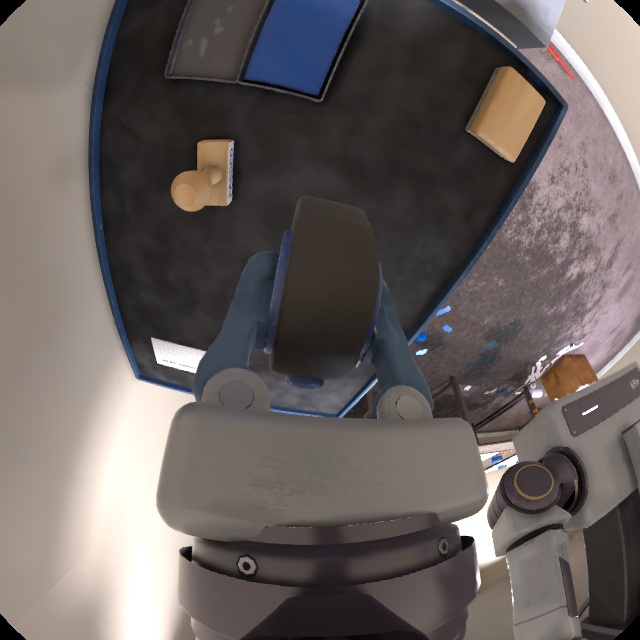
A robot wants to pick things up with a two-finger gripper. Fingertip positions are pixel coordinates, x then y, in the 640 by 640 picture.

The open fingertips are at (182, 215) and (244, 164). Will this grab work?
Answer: Yes

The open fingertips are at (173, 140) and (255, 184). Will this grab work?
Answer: No

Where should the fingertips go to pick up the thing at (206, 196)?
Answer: [[184, 156], [221, 207]]

